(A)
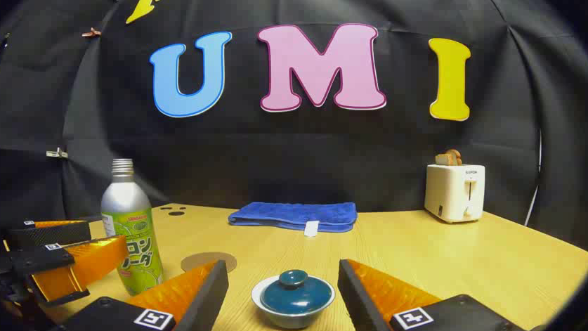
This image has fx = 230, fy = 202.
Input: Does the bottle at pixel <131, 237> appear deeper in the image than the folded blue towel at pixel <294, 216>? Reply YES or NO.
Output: NO
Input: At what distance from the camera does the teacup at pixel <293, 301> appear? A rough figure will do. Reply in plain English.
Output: The teacup at pixel <293, 301> sits about 7 inches away.
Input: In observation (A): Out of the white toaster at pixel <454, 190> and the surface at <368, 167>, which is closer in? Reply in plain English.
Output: Looks like the white toaster at pixel <454, 190>.
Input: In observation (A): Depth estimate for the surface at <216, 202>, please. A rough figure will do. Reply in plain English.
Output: The depth is 32 inches.
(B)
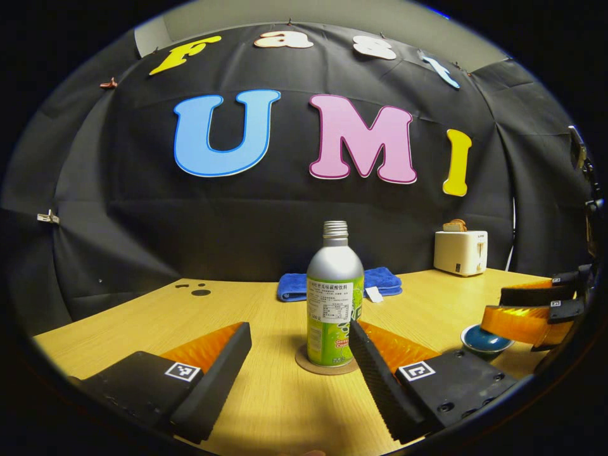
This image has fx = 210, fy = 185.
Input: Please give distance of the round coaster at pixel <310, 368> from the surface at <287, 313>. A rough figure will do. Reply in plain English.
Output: Looks like 8 inches.
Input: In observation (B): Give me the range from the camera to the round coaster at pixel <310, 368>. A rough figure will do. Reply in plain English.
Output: Its depth is about 8 inches.
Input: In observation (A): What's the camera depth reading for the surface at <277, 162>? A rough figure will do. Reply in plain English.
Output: 29 inches.
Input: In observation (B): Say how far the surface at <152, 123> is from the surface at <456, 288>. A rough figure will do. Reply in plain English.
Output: 43 inches or so.
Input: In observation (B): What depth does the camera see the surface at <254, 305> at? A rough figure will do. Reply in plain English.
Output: Its depth is about 17 inches.
